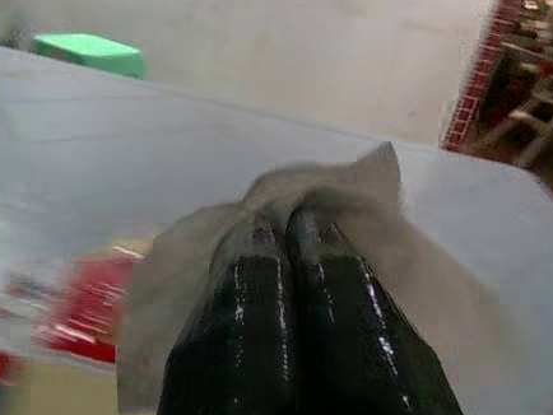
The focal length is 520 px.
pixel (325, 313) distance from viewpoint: 68 millimetres.
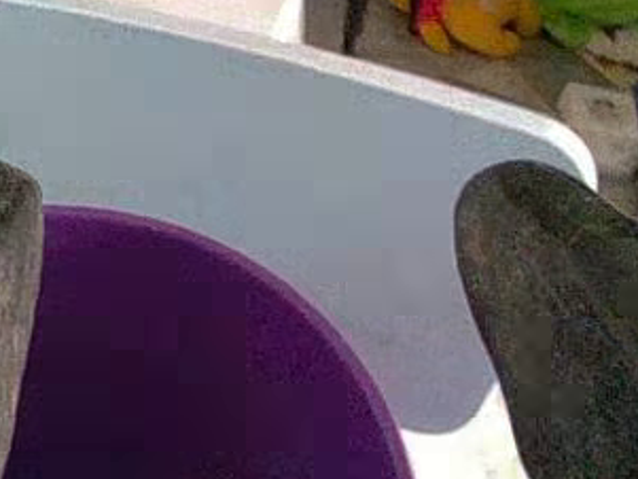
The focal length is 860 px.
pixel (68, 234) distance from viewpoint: 386 millimetres.
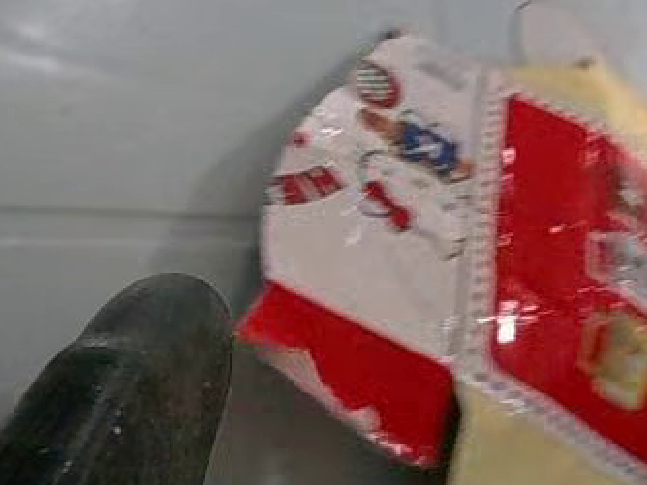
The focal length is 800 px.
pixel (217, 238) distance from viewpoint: 130 millimetres.
